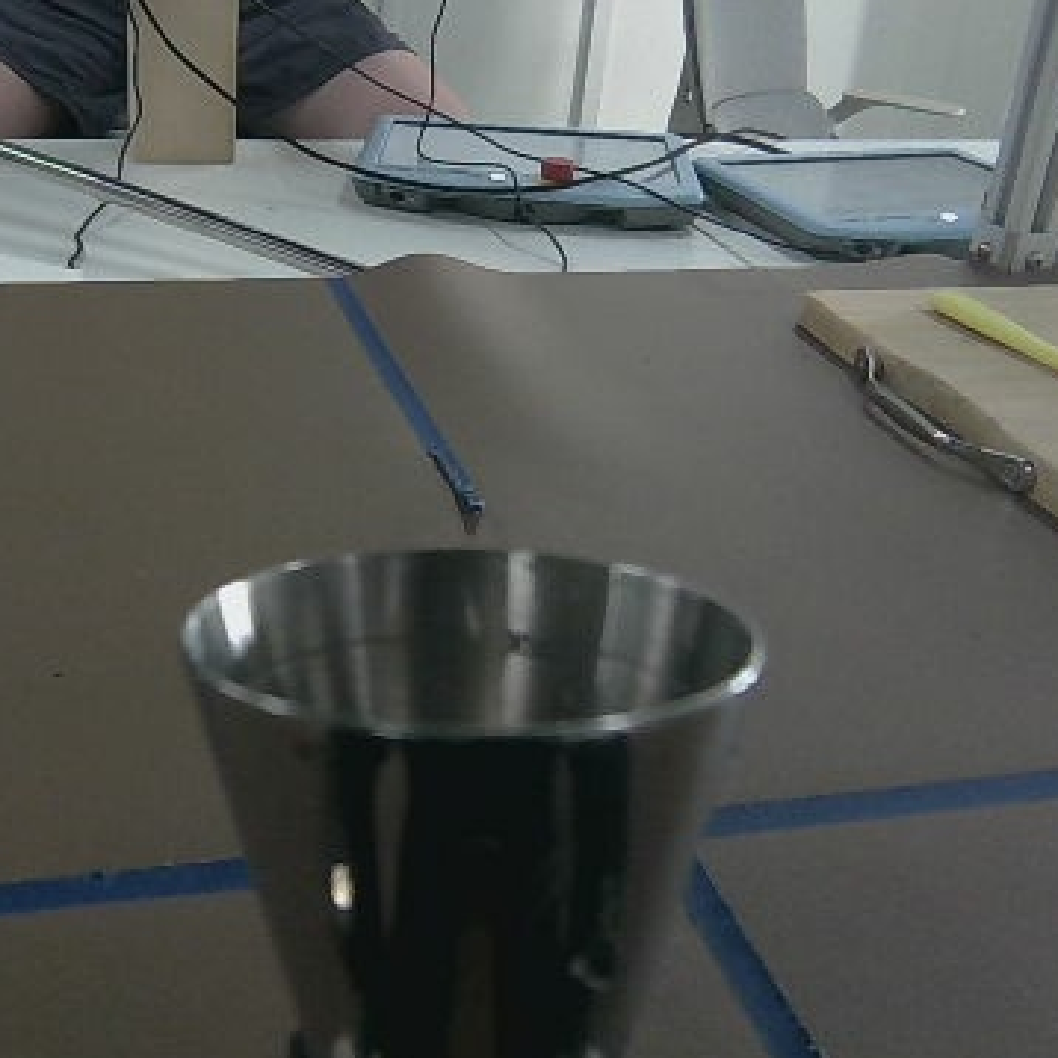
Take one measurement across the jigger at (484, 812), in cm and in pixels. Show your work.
True size ≈ 6.1 cm
Edges: (231, 812), (707, 812)
Size in pixels = 707 - 231 = 476 px
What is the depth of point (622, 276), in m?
0.715
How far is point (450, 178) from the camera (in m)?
1.158
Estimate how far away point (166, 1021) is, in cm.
27.7
